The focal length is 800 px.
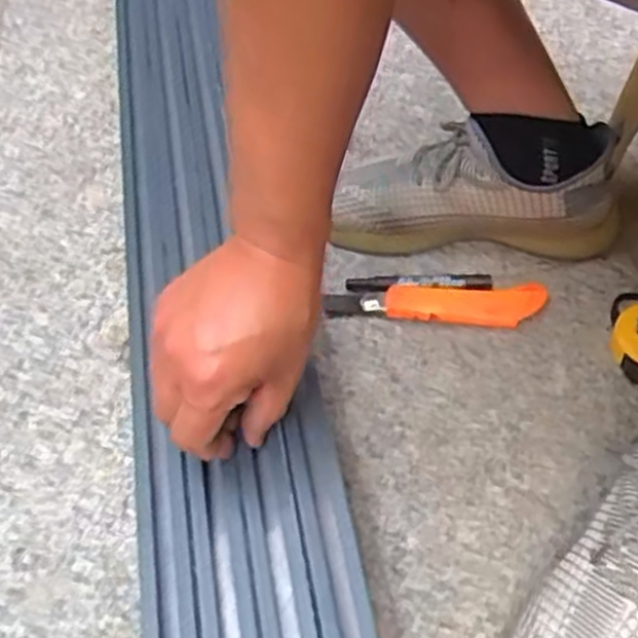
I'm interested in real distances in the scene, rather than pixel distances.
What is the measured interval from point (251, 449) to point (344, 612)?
4.94 inches

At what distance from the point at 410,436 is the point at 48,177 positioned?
48.3 cm

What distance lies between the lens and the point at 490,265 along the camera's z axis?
0.73 metres

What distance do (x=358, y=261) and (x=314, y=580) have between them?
0.31 meters

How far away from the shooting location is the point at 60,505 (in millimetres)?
644

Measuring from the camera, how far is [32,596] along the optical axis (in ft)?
1.99

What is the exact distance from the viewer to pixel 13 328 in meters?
0.75

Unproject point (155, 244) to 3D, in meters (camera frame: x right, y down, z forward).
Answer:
(-0.133, -0.067, 0.715)

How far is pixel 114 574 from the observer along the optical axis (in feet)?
1.99

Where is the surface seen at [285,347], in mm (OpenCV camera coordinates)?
(-18, 16, 518)

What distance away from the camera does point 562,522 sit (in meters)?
0.58

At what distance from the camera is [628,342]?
0.63 metres

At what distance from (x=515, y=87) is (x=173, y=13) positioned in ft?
1.56

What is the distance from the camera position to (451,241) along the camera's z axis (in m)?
0.77

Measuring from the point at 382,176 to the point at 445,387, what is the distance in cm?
20.3

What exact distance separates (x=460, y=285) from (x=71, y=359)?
0.33 m

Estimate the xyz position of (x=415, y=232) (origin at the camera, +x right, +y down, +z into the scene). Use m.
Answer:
(0.094, -0.083, 0.750)

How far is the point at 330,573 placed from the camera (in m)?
0.53
